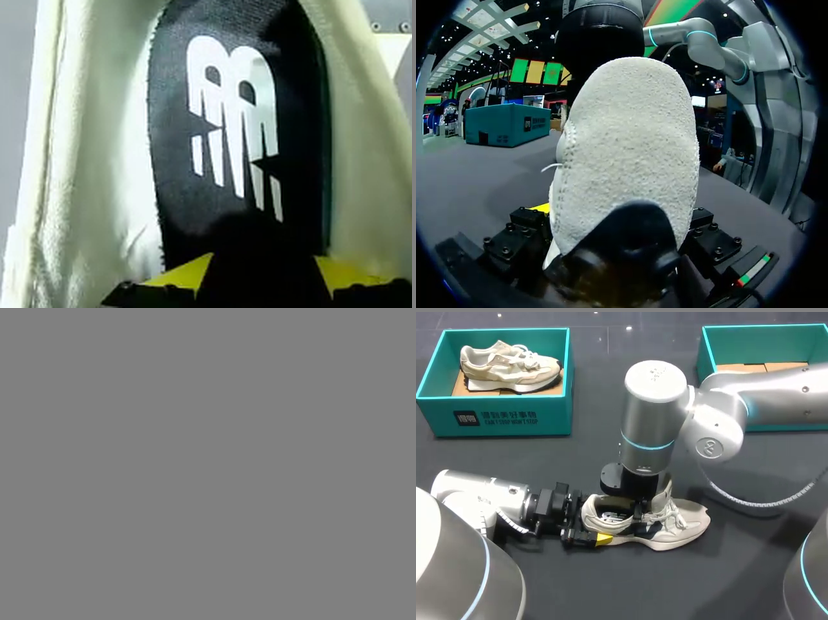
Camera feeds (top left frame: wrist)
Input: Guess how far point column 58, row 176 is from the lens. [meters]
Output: 0.070 m
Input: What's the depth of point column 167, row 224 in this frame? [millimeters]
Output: 122 mm
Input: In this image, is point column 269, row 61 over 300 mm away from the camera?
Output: no
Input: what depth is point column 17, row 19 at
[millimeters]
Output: 179 mm
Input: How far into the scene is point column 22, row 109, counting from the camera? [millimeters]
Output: 175 mm
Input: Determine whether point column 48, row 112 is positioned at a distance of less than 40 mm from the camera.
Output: no
